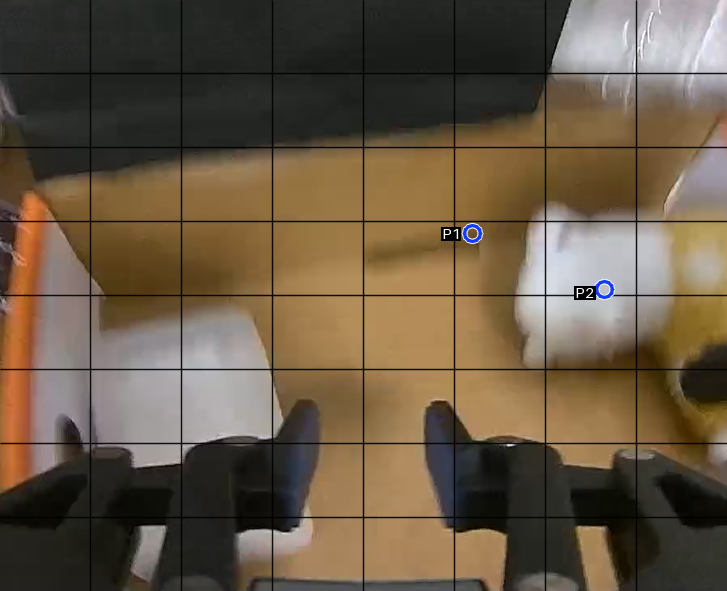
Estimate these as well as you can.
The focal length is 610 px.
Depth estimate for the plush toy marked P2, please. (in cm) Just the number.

23.7

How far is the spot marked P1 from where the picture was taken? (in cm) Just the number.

28.7

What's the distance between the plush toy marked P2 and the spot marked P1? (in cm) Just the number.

7.4

